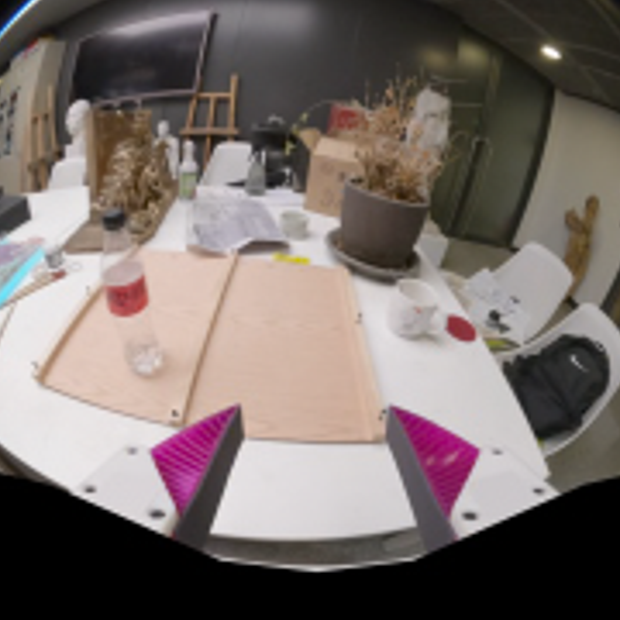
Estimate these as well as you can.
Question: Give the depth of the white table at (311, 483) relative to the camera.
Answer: 0.324 m

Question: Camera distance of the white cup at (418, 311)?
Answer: 0.520 m

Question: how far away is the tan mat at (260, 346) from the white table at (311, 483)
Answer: 0.245 m

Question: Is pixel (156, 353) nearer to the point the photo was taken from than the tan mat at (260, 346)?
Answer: Yes

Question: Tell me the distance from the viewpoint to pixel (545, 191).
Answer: 2.794 m

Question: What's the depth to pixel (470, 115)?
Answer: 2.397 m

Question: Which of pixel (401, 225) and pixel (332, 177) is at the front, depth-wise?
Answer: Pixel (401, 225)

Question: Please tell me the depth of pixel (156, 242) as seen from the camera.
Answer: 0.724 m

